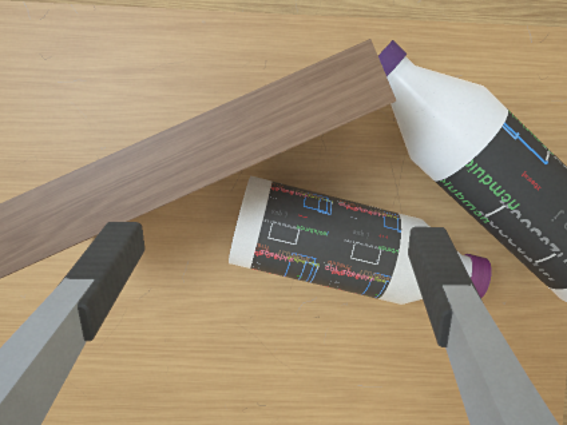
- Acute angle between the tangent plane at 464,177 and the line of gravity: 46°
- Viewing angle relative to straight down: 6°
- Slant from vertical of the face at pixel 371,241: 70°
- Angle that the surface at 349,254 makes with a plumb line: 88°
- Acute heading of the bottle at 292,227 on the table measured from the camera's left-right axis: 14°
